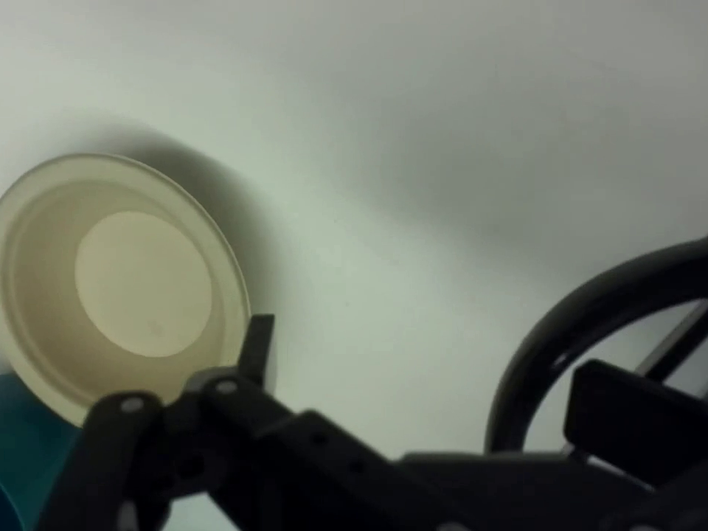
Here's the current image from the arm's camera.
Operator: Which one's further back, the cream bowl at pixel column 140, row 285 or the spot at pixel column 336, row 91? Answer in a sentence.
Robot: Of the cream bowl at pixel column 140, row 285 and the spot at pixel column 336, row 91, the one sitting further away is the cream bowl at pixel column 140, row 285.
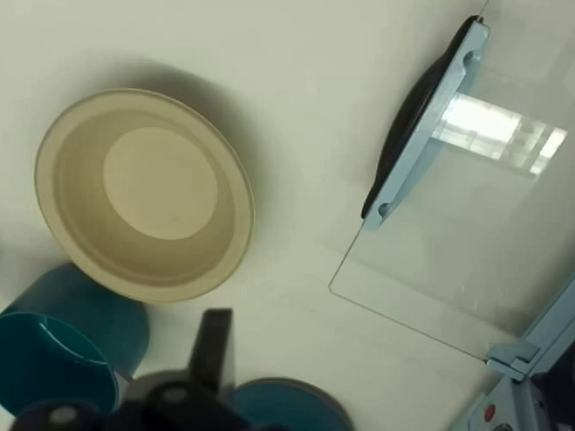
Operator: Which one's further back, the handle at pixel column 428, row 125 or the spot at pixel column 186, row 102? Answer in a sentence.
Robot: Of the handle at pixel column 428, row 125 and the spot at pixel column 186, row 102, the one sitting further away is the spot at pixel column 186, row 102.
